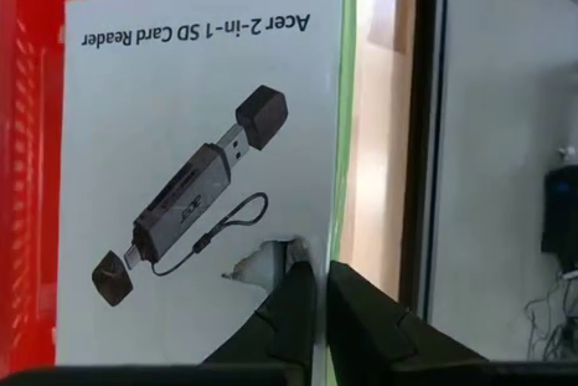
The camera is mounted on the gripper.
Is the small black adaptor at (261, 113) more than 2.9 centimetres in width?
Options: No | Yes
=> No
